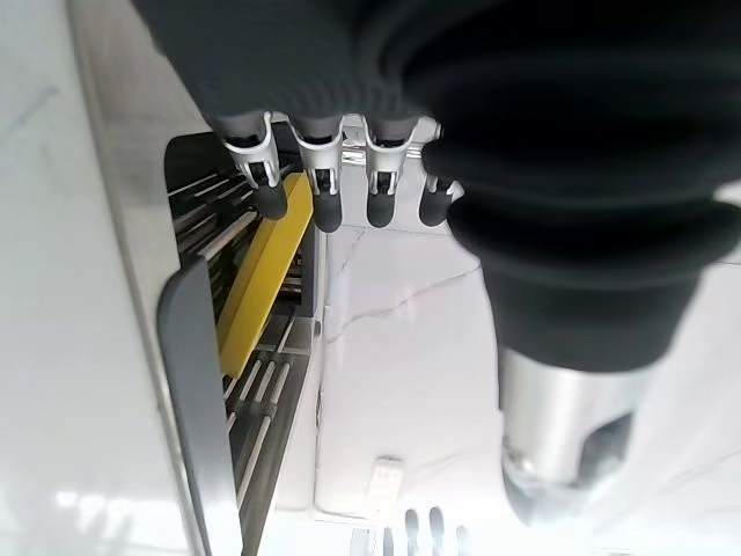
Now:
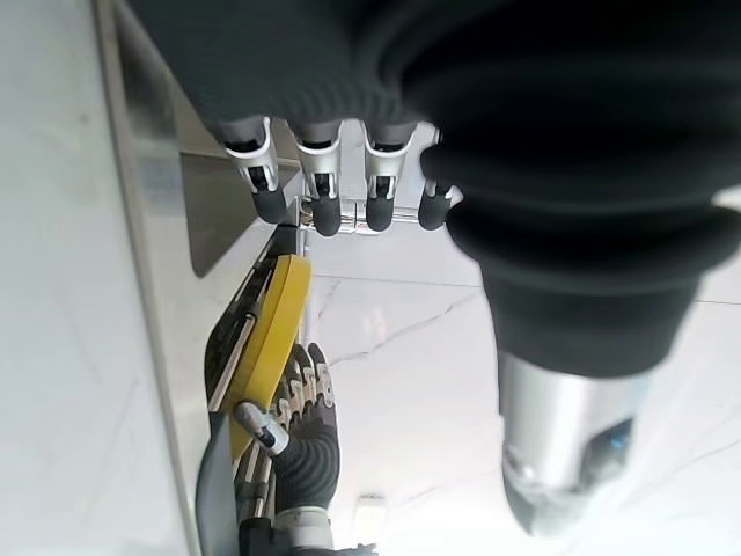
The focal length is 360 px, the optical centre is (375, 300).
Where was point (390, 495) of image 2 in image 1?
[408, 458]
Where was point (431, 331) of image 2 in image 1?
[457, 291]
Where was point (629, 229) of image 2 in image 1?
on the gripper
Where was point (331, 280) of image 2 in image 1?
[356, 230]
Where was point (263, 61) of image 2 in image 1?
on the gripper
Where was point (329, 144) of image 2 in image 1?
on the gripper
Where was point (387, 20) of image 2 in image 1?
on the gripper
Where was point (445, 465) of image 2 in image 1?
[465, 433]
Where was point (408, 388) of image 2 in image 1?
[430, 350]
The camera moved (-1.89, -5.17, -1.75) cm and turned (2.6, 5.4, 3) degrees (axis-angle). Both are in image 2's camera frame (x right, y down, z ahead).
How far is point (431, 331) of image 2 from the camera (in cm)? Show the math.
Match in image 1: (457, 291)
Lens distortion: small
Without the rotation = (457, 291) rotated by (-2.6, -5.4, -3) degrees = (422, 304)
Shift in y = 304 − 331 = -27 px
Pixels from centre = 304 − 300 = 4 px
Depth = (focal length × move down − pixels from centre × move ahead) ÷ shift = (360 × (-5.17) − 4 × (-1.75)) ÷ (-27) = (-1861.2 − (-7)) ÷ (-27) = -1854.2 ÷ (-27) = 68.7 cm
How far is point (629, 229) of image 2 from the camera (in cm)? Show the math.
Match in image 1: it moves with the camera, so can't triangulate
Depth by eye ≈ 5.1 cm
